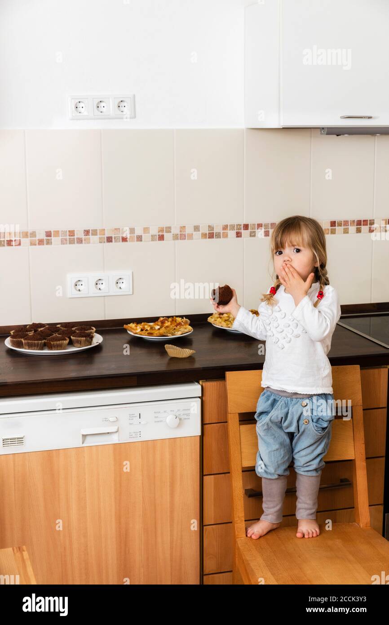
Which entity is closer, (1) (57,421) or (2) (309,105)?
(1) (57,421)

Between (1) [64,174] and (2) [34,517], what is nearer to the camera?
(2) [34,517]

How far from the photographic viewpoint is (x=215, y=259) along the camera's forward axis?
237 centimetres

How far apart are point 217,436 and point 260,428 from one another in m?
0.20

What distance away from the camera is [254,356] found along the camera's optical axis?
77.2 inches

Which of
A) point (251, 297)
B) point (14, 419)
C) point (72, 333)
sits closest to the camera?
point (14, 419)

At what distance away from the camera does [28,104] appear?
2.13 m

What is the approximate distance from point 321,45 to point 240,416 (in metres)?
1.18

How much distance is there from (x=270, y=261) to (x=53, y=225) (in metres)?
0.81

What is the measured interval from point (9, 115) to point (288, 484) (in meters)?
1.48

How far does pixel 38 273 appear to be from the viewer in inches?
87.7

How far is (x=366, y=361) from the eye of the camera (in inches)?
76.7

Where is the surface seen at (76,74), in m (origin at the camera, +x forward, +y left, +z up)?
(2.16, 0.40, 0.79)

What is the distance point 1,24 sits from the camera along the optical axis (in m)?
2.07

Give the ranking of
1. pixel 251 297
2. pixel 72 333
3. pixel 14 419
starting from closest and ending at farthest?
pixel 14 419
pixel 72 333
pixel 251 297

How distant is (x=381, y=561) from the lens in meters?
1.58

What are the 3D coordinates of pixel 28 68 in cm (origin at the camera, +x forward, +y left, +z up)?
(212, 55, 80)

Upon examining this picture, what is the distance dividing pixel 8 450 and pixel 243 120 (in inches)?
54.8

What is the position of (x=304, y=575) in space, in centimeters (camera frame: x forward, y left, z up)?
(152, -26, -62)

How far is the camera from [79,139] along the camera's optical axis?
85.7 inches

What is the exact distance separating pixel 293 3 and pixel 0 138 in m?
1.03

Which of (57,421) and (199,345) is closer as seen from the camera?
(57,421)

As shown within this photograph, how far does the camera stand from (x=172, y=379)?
71.9 inches
